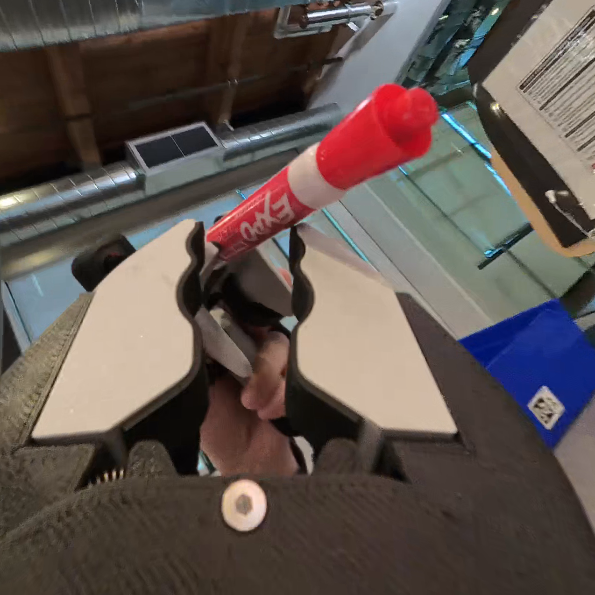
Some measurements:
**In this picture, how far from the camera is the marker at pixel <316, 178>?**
101 mm

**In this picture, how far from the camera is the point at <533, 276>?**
4386 mm

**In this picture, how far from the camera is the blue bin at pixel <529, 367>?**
504 mm

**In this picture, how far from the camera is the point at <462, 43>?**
3861 mm

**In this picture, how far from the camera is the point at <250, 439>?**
263 mm

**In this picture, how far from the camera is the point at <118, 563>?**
48 mm

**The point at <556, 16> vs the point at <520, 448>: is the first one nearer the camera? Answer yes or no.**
no

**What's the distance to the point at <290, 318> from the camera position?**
1977 mm

